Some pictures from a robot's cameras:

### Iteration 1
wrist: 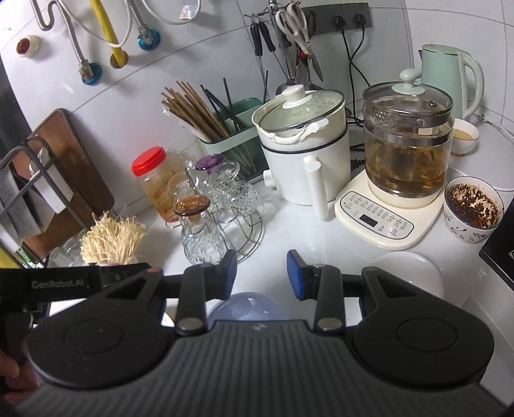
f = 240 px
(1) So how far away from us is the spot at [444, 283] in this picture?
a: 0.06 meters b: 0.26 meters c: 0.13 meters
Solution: b

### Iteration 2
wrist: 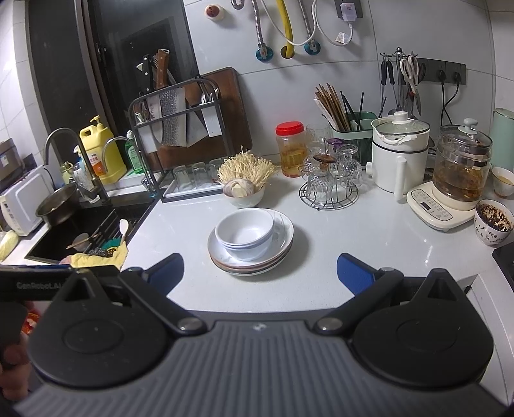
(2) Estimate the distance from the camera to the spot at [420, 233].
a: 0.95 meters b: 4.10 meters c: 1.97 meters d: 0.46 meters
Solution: d
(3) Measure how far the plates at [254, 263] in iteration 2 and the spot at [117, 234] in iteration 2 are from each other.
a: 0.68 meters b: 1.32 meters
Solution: a
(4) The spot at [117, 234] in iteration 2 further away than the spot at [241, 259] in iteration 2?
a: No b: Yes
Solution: b
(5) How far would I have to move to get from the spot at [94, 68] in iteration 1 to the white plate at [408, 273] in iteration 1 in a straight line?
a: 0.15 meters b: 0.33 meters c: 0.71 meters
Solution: c
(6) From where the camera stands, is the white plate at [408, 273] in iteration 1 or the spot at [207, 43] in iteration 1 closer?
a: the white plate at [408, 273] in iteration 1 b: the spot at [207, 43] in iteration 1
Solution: a
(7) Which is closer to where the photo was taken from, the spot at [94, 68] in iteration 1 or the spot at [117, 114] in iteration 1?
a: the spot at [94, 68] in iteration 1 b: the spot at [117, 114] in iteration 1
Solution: a
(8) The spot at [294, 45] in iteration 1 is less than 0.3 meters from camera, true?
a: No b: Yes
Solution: a
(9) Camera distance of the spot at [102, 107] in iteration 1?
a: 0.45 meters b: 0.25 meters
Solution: a
